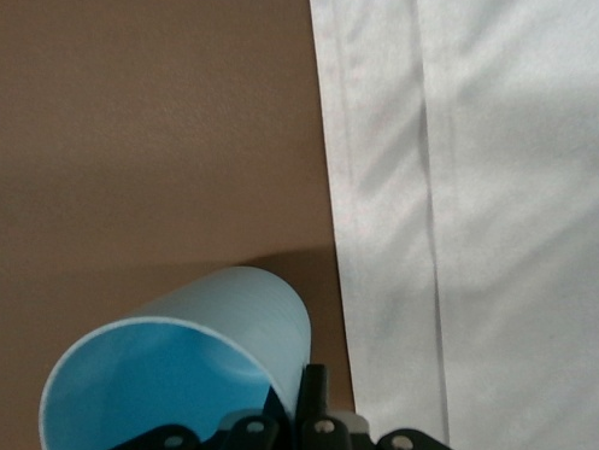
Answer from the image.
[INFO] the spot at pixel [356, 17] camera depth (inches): 7.4
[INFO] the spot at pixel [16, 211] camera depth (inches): 8.8
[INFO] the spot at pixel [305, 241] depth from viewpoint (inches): 8.3
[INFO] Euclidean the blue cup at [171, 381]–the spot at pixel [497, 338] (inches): 5.7
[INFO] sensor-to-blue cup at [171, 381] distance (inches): 7.7
